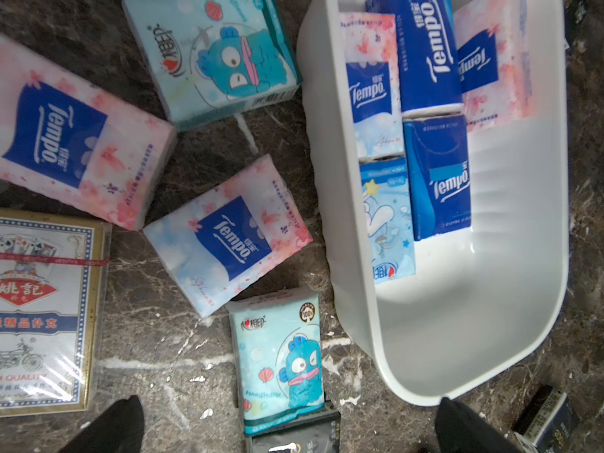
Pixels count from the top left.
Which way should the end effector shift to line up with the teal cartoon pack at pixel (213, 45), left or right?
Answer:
left
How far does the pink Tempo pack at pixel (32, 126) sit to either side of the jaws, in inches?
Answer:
left by 4.2 inches
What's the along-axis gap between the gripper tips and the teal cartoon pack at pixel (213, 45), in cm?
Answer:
10.4 centimetres
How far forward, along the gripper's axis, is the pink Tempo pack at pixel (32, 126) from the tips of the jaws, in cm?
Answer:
6.3 centimetres
